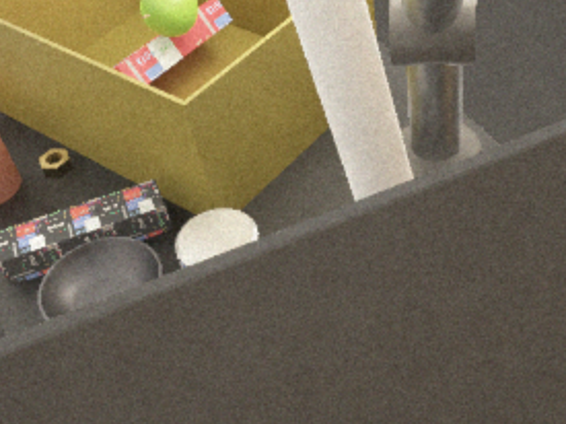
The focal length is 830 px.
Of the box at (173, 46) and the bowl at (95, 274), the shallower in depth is the bowl.
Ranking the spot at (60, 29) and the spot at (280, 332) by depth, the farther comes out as the spot at (60, 29).
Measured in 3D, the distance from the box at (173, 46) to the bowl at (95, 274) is 31.2 centimetres.
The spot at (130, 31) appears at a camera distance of 120.2 centimetres.
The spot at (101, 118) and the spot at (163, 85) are 19.0 centimetres apart.
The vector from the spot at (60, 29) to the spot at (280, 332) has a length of 90.7 centimetres.
